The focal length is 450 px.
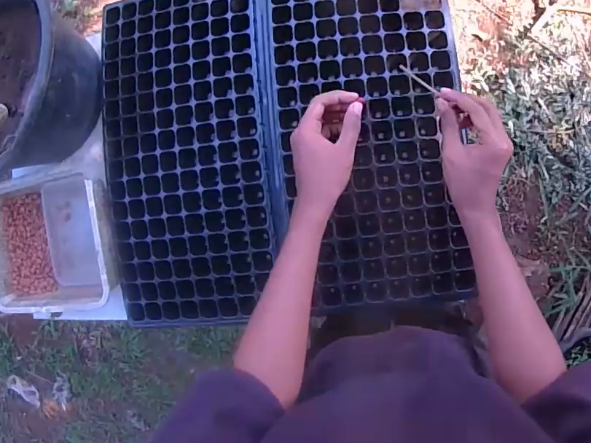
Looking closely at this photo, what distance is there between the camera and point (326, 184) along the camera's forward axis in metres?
0.462

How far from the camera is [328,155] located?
461mm

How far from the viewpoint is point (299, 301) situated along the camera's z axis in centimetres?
44.8

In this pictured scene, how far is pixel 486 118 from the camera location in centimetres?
40.9

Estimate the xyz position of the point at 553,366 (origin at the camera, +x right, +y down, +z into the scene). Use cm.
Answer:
(24.6, 14.9, 37.3)

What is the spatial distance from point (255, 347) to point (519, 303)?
0.867ft

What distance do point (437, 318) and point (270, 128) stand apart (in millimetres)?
473

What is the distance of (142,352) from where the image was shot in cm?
142.0

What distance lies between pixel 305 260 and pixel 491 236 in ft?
0.630

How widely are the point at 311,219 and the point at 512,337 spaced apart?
237 mm

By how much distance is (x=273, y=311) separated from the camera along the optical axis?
0.434 metres

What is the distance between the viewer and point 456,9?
1187mm

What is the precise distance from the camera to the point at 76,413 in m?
1.446

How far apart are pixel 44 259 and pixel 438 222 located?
0.660 metres

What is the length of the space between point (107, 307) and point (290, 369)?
1.237 feet

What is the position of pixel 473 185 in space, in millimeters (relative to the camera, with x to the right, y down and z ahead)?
(178, -36, 426)

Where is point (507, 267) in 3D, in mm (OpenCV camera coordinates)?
(212, 50, 417)

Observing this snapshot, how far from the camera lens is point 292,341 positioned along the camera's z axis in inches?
17.02
